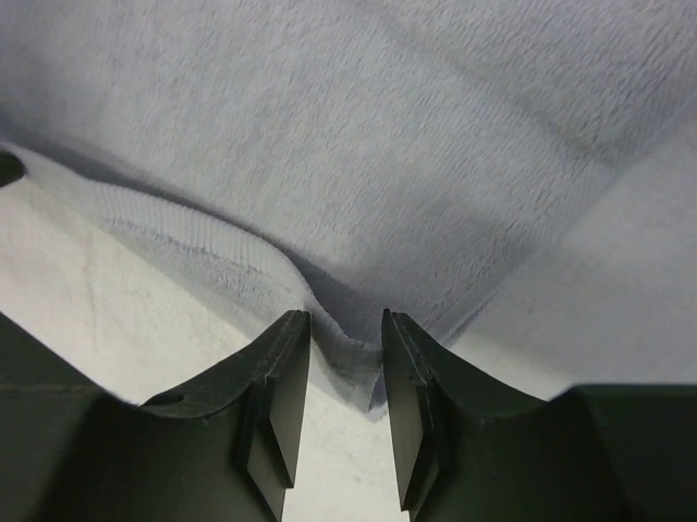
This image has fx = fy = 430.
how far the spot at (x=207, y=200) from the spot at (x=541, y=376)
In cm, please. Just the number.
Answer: 15.0
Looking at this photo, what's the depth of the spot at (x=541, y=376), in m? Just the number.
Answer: 0.154
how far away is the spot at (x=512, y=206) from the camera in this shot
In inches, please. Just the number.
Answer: 5.2
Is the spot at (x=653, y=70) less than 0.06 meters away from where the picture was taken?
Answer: no
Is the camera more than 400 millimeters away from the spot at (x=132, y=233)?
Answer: no
